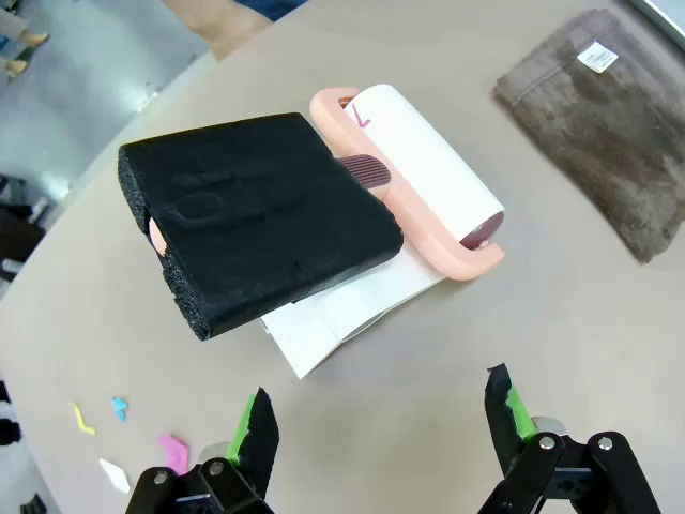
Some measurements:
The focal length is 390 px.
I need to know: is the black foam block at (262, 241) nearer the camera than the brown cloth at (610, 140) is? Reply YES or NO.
YES.
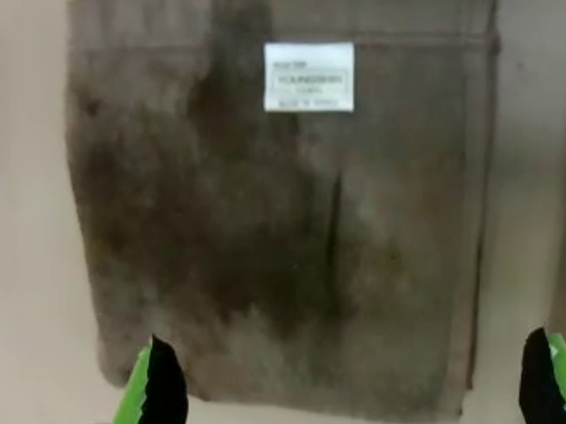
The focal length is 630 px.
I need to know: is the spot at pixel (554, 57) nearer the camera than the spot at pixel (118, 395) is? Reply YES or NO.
YES.
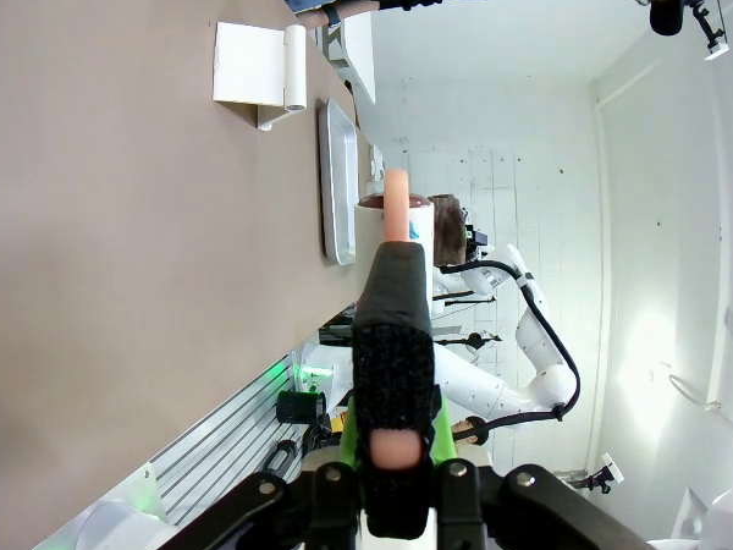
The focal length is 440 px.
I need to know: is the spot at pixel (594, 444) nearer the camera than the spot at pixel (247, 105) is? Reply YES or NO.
NO.
